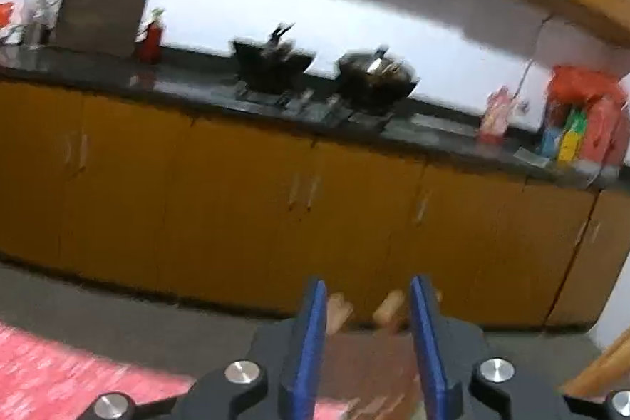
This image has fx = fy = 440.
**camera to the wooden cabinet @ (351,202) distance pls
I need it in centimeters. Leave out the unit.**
140.6

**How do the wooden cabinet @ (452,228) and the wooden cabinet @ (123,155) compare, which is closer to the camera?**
wooden cabinet @ (123,155)

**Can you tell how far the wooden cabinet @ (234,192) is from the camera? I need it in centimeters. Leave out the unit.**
131.2

